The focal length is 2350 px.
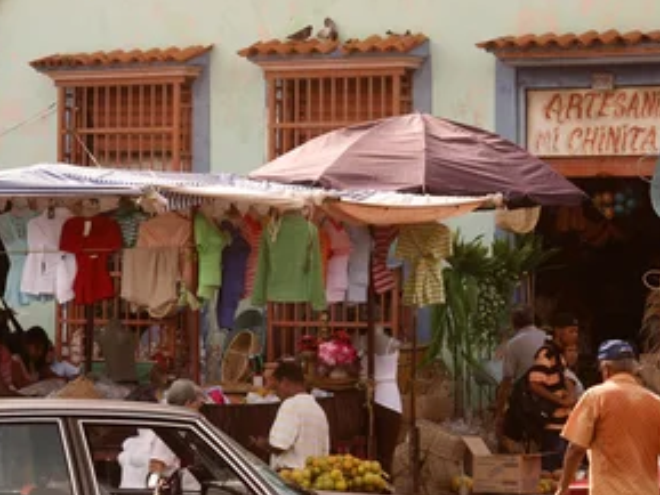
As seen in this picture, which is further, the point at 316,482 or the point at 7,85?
the point at 7,85

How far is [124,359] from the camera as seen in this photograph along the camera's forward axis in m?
19.5

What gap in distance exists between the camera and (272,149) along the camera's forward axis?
22.2 meters

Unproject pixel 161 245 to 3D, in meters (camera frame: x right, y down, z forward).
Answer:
(-1.26, -0.02, 17.57)

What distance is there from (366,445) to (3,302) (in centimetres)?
399

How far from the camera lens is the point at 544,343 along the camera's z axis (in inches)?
741

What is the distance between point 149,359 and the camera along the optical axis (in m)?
22.0

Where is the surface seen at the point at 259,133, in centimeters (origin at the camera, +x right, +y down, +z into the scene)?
(-67, -109, 2240)

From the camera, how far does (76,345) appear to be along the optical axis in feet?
74.5

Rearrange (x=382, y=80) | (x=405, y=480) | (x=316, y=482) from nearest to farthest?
(x=316, y=482) → (x=405, y=480) → (x=382, y=80)

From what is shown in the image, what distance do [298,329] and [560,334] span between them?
3.98 m

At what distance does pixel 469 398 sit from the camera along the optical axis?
19838mm

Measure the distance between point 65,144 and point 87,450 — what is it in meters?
13.0

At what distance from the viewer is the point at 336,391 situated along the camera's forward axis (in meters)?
17.6

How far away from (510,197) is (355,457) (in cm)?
254

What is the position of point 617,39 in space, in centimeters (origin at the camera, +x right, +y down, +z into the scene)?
(251, -181, 2040)

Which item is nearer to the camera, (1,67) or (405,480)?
(405,480)

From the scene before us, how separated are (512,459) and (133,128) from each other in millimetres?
7165

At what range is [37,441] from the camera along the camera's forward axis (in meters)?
10.4

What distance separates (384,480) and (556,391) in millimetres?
3209

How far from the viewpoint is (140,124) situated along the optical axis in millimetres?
22980

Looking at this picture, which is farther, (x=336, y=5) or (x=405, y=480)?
(x=336, y=5)

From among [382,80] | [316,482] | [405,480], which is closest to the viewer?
[316,482]
